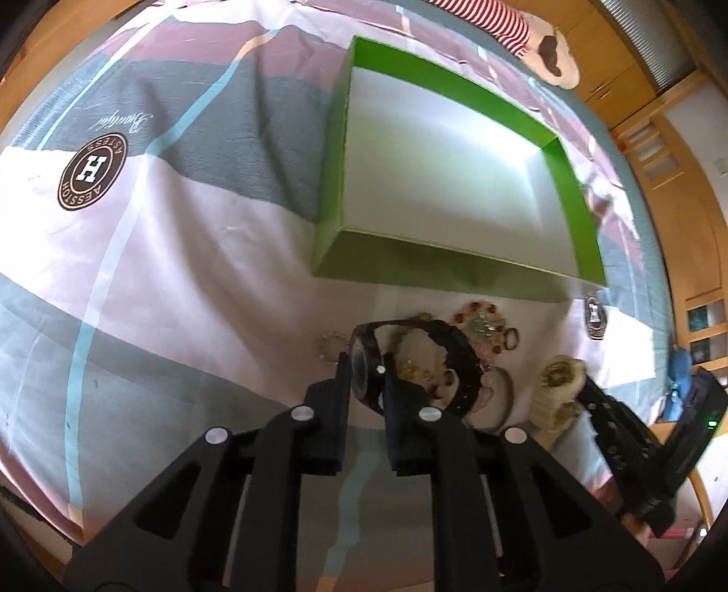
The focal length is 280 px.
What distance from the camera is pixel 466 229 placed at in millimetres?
243

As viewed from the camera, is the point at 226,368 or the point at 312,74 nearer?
the point at 226,368

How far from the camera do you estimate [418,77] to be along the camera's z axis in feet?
0.698

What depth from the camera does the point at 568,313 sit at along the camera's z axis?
27.4 centimetres

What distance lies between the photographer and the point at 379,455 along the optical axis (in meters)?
0.165

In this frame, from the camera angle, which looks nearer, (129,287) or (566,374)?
(129,287)

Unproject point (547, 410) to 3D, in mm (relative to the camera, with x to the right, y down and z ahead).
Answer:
(152, 101, 180)

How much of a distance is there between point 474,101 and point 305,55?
20.0 centimetres

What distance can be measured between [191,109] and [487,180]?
0.314 m

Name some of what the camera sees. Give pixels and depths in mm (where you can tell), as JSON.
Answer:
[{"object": "box", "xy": [409, 260], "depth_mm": 152}, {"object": "black watch", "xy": [455, 359]}]

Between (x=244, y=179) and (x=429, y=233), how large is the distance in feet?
0.502

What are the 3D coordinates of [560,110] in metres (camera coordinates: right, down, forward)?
(0.546, -0.497, 0.509)

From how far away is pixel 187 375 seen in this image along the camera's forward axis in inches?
5.49

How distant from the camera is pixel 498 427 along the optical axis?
20.5cm

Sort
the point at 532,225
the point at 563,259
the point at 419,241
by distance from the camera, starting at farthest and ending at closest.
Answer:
the point at 532,225, the point at 563,259, the point at 419,241

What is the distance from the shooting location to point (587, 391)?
6.52 inches

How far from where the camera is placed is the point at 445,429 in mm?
70
